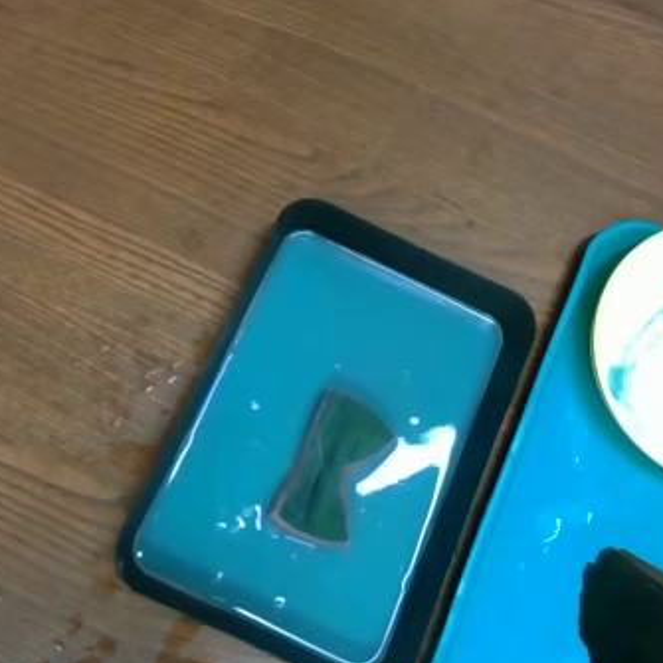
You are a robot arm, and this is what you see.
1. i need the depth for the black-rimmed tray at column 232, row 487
approximately 41.4 cm
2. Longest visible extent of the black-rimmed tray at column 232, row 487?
approximately 28.6 cm
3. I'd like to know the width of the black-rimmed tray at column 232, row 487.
approximately 19.7 cm
